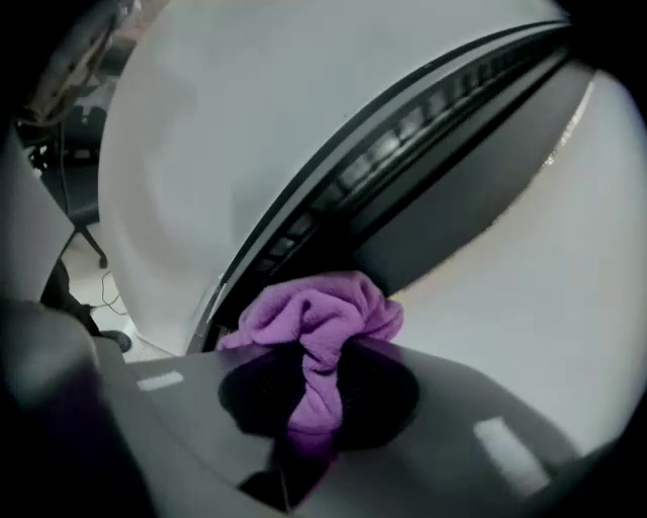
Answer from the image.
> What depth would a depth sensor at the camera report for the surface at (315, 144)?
Around 4.7 inches.
